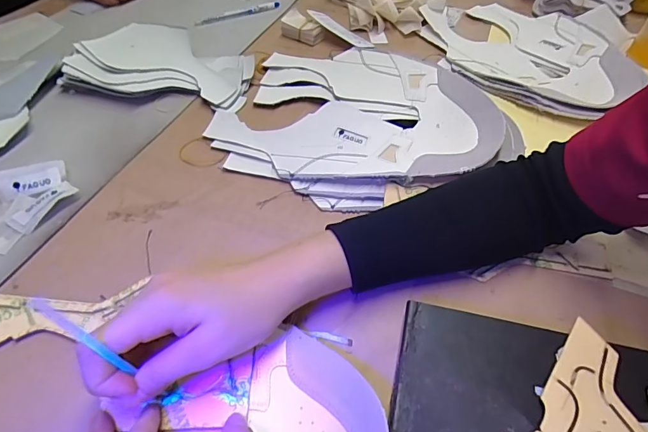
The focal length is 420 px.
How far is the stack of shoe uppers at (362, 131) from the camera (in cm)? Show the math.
Edge pixels: (204, 137), (510, 123)
True span ~ 32.8 cm
Apparent span = sqrt((510 - 204)**2 + (137 - 123)**2) = 306 px
Depth = focal length * true span / apparent span = 420 * 32.8 / 306 = 45.0 cm
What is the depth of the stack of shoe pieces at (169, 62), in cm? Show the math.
Edge pixels: (63, 59), (249, 86)
True span ~ 22.7 cm
Apparent span = sqrt((249 - 63)**2 + (86 - 59)**2) = 188 px
Depth = focal length * true span / apparent span = 420 * 22.7 / 188 = 50.7 cm
